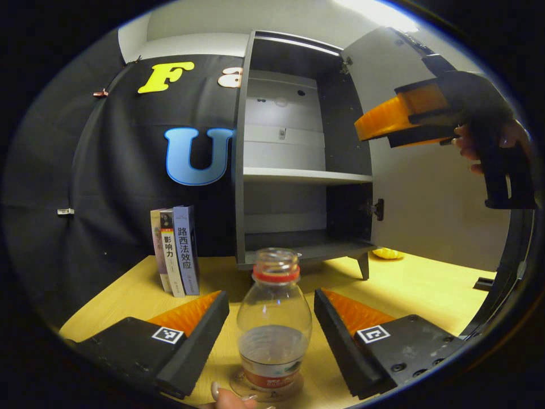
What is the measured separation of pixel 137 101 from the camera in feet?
1.91

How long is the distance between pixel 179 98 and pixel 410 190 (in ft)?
3.31

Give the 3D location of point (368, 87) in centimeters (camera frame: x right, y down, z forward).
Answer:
(28.8, -39.8, 37.9)

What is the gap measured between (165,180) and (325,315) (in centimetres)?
77.6

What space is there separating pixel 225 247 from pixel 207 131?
59.2cm

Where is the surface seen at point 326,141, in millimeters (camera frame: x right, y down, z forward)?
(223, -295, 682)

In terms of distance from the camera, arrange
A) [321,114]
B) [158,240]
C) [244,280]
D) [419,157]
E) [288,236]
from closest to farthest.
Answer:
[419,157]
[158,240]
[244,280]
[288,236]
[321,114]

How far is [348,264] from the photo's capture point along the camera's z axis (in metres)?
0.61

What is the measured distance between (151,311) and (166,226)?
0.781ft

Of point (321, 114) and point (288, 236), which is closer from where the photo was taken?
point (288, 236)

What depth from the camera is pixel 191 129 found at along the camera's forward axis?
68.7cm

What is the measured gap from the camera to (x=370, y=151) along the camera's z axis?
438mm

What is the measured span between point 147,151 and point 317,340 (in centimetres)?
92.8

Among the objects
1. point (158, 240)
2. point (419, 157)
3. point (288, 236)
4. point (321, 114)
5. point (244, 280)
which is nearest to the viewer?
point (419, 157)

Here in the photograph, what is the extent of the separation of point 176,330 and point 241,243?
276 mm

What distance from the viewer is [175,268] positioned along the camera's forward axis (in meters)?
0.37

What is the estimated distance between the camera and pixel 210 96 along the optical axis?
0.72 m

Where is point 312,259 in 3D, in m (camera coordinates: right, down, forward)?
(0.093, 0.145, 0.394)

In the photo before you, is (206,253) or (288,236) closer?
(288,236)

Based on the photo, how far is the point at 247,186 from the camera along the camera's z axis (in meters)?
0.62

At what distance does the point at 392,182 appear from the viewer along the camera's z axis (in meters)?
0.37

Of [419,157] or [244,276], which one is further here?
[244,276]

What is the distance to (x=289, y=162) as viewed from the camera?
26.73 inches
